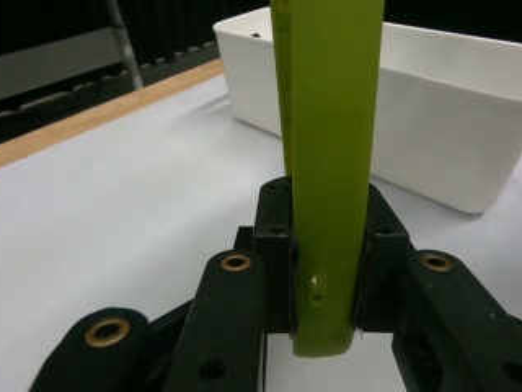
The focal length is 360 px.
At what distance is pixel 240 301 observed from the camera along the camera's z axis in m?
0.063

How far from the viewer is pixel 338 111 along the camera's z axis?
6.6 cm

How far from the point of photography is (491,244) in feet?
0.753

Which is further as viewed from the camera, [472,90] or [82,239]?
[82,239]

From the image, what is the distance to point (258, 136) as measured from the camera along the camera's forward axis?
35.9cm

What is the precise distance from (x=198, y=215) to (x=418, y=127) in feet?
0.565

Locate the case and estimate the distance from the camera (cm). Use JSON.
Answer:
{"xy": [328, 147], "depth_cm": 7.0}

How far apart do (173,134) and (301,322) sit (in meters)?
0.319

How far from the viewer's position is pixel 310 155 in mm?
71

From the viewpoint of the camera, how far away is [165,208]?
0.938 ft

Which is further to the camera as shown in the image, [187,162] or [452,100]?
[187,162]

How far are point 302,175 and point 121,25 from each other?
1811 millimetres

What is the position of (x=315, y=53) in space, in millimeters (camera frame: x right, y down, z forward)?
(10, -25, 62)

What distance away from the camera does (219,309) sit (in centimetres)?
6.1

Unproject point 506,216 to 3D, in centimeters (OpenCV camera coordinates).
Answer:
(18.0, 1.5, 24.8)

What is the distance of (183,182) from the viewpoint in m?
0.310

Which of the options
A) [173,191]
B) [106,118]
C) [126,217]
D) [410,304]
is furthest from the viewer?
[106,118]

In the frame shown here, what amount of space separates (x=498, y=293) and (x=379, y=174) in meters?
0.121
